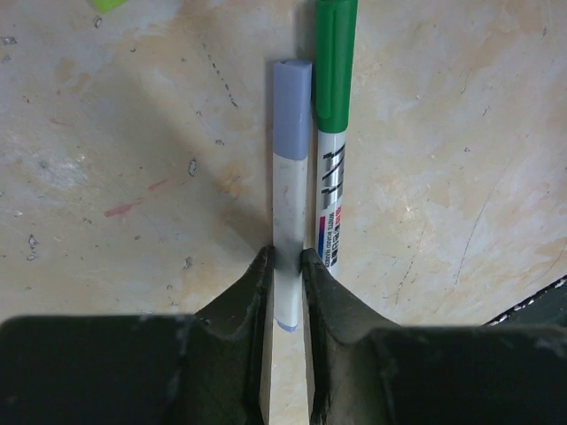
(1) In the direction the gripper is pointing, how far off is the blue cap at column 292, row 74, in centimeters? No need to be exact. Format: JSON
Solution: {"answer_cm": 2}
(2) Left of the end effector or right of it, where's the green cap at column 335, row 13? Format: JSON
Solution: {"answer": "right"}
